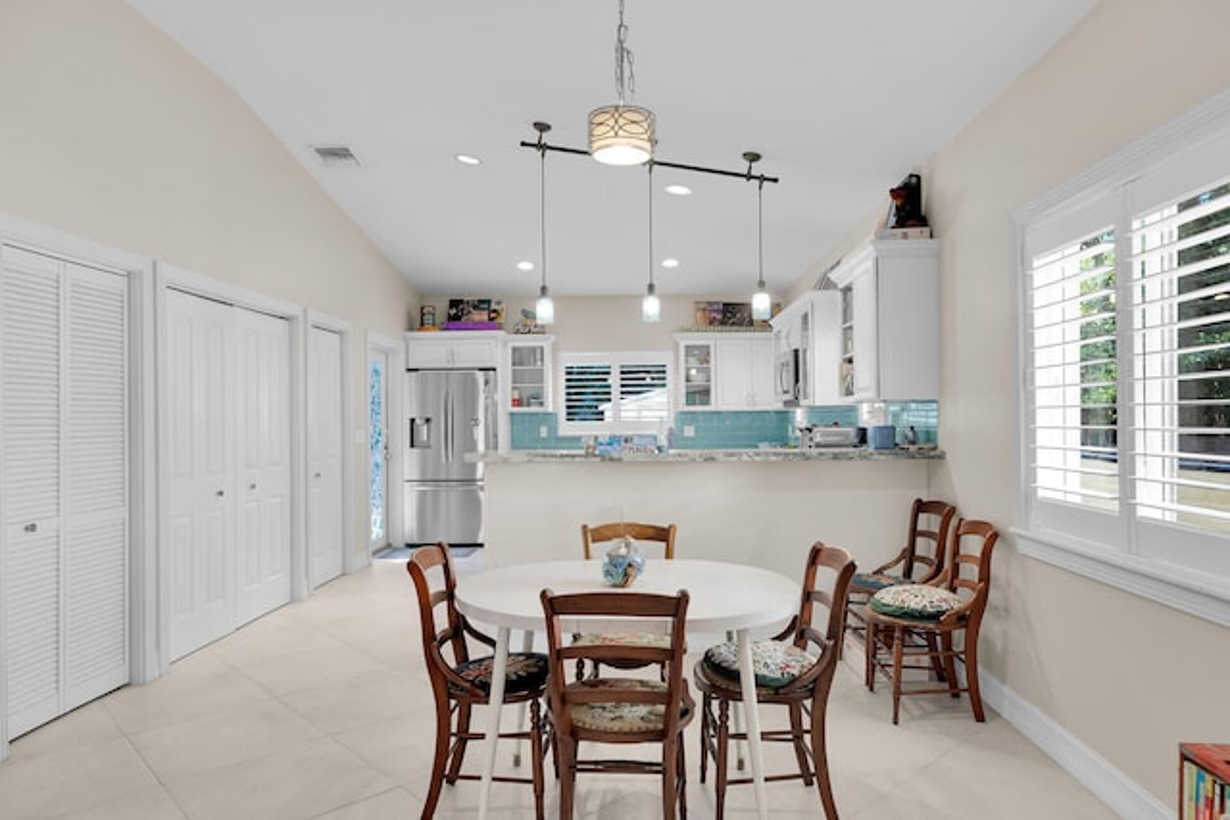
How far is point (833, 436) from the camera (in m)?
4.74
